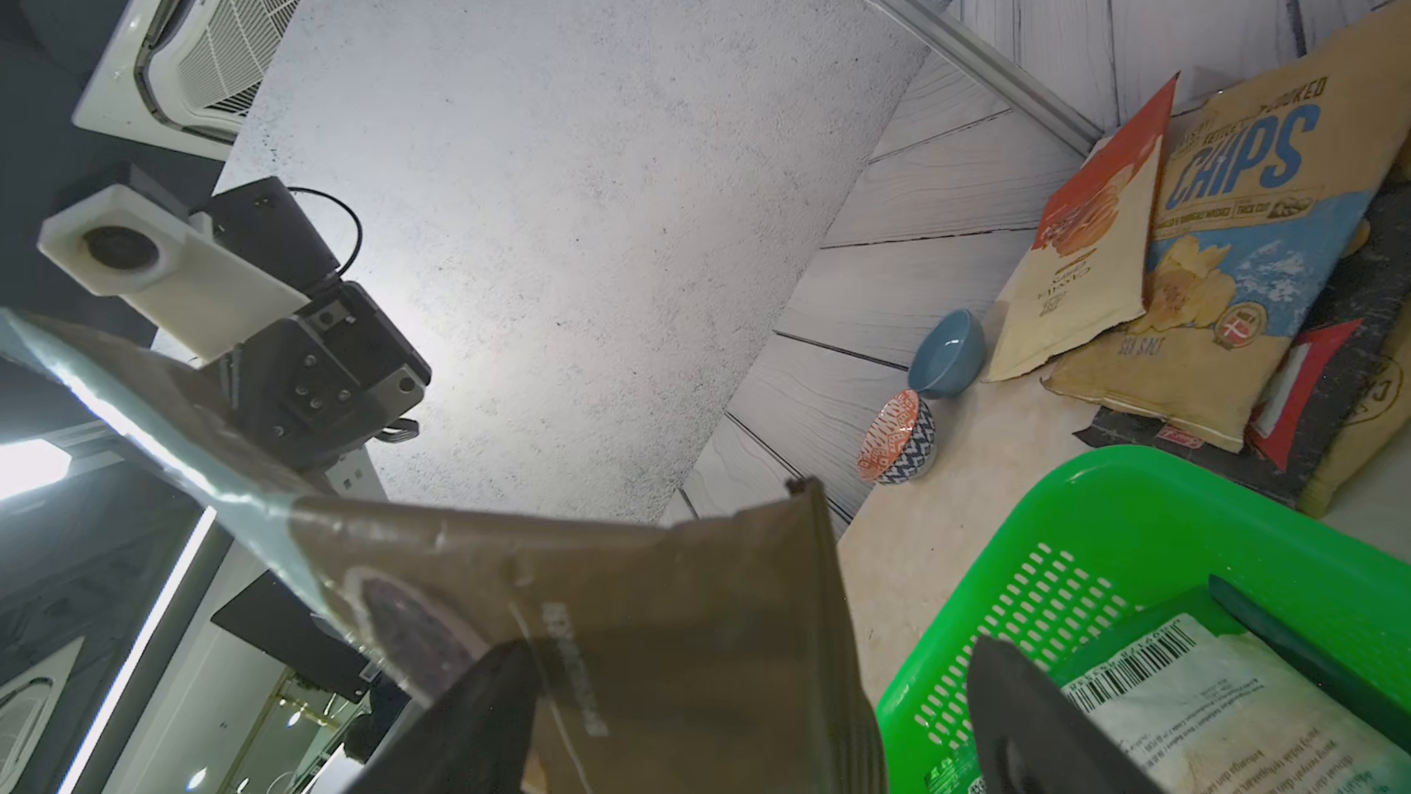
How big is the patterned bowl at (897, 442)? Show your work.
Real span ≈ 10.6 cm
Edge pixels: (887, 483), (912, 390)
Span in the image = √((912 - 887)² + (483 - 390)²) = 96 px
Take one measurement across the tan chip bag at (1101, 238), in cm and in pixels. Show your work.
Real span ≈ 25.5 cm
Edge pixels: (1057, 354), (1159, 90)
Span in the image = √((1159 - 1057)² + (354 - 90)²) = 283 px
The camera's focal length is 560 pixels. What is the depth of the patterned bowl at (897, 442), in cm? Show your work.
Distance from the camera = focal length × real span / span in the image = 560 × 10.6 / 96 = 61.8 cm
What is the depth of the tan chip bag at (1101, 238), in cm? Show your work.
Distance from the camera = focal length × real span / span in the image = 560 × 25.5 / 283 = 50.5 cm
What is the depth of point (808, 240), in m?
0.772
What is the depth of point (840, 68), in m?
0.733
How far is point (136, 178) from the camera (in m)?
0.228
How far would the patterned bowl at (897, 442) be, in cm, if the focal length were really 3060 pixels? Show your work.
Distance from the camera = focal length × real span / span in the image = 3060 × 10.6 / 96 = 337.9 cm
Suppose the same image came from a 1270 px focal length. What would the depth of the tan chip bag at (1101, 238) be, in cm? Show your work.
Distance from the camera = focal length × real span / span in the image = 1270 × 25.5 / 283 = 114.4 cm
